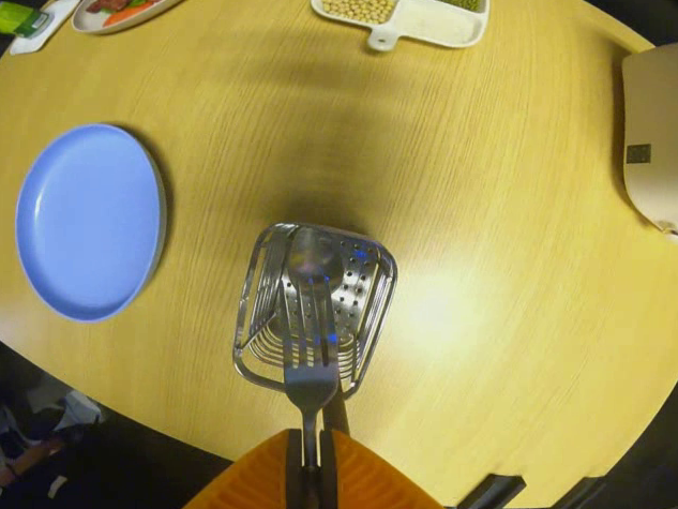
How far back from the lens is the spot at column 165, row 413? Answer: 0.308 m
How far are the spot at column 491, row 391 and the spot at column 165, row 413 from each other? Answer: 0.333 m
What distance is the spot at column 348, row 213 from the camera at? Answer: 0.272 m
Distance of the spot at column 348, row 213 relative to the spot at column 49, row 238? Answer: 0.319 m
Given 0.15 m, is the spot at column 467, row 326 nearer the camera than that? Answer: no
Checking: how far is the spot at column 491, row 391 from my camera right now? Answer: 0.272 m
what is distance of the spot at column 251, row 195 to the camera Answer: 0.277 m
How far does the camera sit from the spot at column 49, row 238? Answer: 0.288 m
